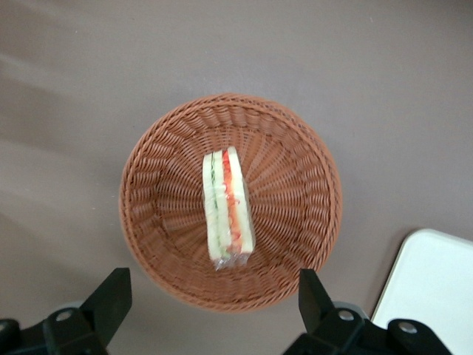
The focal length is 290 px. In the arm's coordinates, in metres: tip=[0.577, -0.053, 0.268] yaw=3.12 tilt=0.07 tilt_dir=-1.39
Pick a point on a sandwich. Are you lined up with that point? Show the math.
Sandwich: at (228, 209)
Where the gripper would land: (229, 213)
Offset right in the image ≈ -0.001 m
Offset up in the image ≈ 0.003 m
Image right, in the arm's axes = (cos(yaw), sin(yaw)) = (cos(3.12), sin(3.12)) = (-1.000, 0.022)
Image up, in the arm's axes = (-sin(yaw), cos(yaw)) = (-0.022, -1.000)
Move = offset right × image right + offset up × image up = -0.001 × (-1.000, 0.022) + 0.003 × (-0.022, -1.000) = (0.001, -0.003) m
Goal = tip + move = (0.577, -0.053) + (0.001, -0.003) = (0.578, -0.056) m
Length of the move = √(0.001² + (-0.003)²) = 0.003 m
Lined up (within 0.02 m)? 0.003 < 0.02, so yes
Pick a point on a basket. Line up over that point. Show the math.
Basket: at (295, 192)
Where the gripper would land: (229, 213)
Offset right in the image ≈ 0.093 m
Offset up in the image ≈ 0.010 m
Image right, in the arm's axes = (cos(yaw), sin(yaw)) = (cos(3.12), sin(3.12)) = (-1.000, 0.022)
Image up, in the arm's axes = (-sin(yaw), cos(yaw)) = (-0.022, -1.000)
Move = offset right × image right + offset up × image up = 0.093 × (-1.000, 0.022) + 0.010 × (-0.022, -1.000) = (-0.093, -0.008) m
Goal = tip + move = (0.577, -0.053) + (-0.093, -0.008) = (0.484, -0.061) m
Length of the move = √((-0.093)² + (-0.008)²) = 0.093 m
Lined up before moving (within 0.02 m)? 0.093 ≥ 0.02, so no
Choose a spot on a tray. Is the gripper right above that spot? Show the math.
Tray: at (436, 289)
Where the gripper would land: (229, 213)
Offset right in the image ≈ 0.316 m
Offset up in the image ≈ -0.145 m
Image right, in the arm's axes = (cos(yaw), sin(yaw)) = (cos(3.12), sin(3.12)) = (-1.000, 0.022)
Image up, in the arm's axes = (-sin(yaw), cos(yaw)) = (-0.022, -1.000)
Move = offset right × image right + offset up × image up = 0.316 × (-1.000, 0.022) + (-0.145) × (-0.022, -1.000) = (-0.313, 0.152) m
Goal = tip + move = (0.577, -0.053) + (-0.313, 0.152) = (0.264, 0.099) m
Length of the move = √((-0.313)² + 0.152²) = 0.348 m
Lined up (within 0.02 m)? 0.348 ≥ 0.02, so no
